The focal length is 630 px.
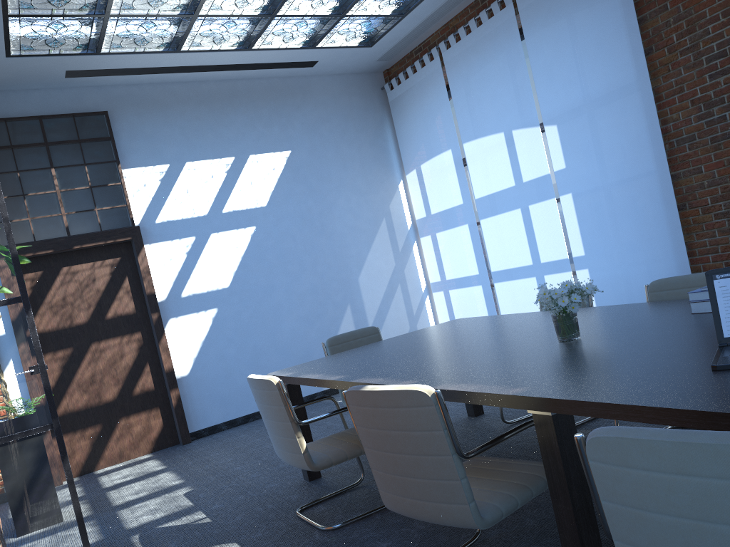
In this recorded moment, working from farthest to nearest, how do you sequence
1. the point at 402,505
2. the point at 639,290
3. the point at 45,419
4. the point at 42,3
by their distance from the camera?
1. the point at 639,290
2. the point at 42,3
3. the point at 45,419
4. the point at 402,505

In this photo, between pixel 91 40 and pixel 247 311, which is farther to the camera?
pixel 247 311

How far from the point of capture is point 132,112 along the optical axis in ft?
22.9

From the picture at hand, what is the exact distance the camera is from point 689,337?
254 cm

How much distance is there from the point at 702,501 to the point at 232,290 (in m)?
6.57

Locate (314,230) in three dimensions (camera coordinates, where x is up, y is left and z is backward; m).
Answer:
(0.86, 0.63, -7.91)

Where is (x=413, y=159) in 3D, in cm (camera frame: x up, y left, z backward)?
(182, -64, -825)

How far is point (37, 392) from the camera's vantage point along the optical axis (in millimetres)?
4026

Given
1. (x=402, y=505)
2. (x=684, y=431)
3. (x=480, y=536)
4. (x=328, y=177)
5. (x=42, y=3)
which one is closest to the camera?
(x=684, y=431)

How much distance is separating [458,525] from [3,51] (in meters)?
5.68

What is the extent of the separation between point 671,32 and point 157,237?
17.5ft

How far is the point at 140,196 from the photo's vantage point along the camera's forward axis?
695cm

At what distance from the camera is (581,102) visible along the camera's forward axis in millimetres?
5817

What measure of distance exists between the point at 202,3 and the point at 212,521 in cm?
432

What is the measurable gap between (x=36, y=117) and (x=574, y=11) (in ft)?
17.6

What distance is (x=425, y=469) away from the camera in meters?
2.32

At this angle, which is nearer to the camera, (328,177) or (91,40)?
(91,40)

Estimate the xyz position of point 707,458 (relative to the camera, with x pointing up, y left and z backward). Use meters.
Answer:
(-0.29, -0.61, -1.13)

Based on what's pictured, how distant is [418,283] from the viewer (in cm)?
856

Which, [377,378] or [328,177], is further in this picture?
[328,177]

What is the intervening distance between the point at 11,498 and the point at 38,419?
19.5 inches

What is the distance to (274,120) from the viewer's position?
7.77m

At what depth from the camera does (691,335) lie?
2553 millimetres
